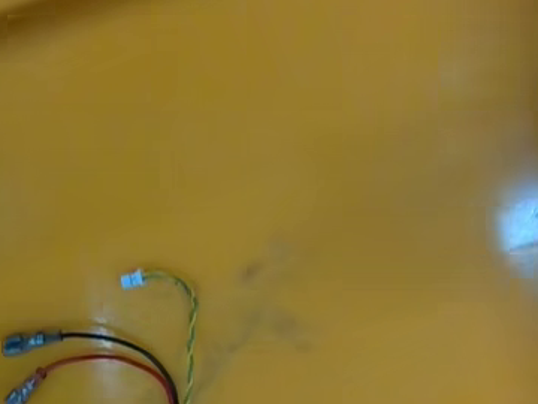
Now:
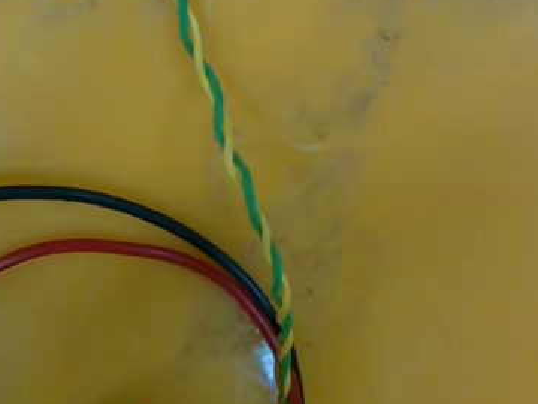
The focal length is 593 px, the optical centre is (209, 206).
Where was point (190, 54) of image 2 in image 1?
[189, 322]
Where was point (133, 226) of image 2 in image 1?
[144, 360]
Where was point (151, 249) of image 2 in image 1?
[147, 369]
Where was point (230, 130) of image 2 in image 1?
[193, 347]
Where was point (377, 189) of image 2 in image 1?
[229, 375]
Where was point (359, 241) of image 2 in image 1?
[216, 389]
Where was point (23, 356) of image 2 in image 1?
[78, 387]
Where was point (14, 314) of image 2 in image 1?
[85, 373]
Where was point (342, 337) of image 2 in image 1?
out of view
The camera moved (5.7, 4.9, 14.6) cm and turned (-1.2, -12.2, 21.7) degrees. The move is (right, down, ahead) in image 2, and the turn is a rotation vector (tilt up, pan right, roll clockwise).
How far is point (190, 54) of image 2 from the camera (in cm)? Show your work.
In image 1: (189, 322)
Lens distortion: small
Corrected for the turn = (189, 322) rotated by (1.2, 12.2, -21.7) degrees = (357, 287)
Parallax in y = 287 - 54 = 233 px
Pixels from centre = 287 - 206 = 81 px
Depth = (focal length * move down - pixels from centre * move ahead) / parallax = (593 * 4.9 - 81 * 14.6) / 233 = (2905.7 - 1182.6) / 233 = 1723.1 / 233 = 7.4 cm
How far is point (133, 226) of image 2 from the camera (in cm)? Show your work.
In image 1: (144, 360)
Lens distortion: small
Corrected for the turn = (144, 360) rotated by (1.2, 12.2, -21.7) degrees = (327, 338)
Parallax in x = 327 - 133 = 194 px
Pixels from centre = 327 - 209 = 118 px
Depth = (focal length * move right - pixels from centre * move ahead) / parallax = (593 * 5.7 - 118 * 14.6) / 194 = (3380.1 - 1722.8) / 194 = 1657.3 / 194 = 8.5 cm
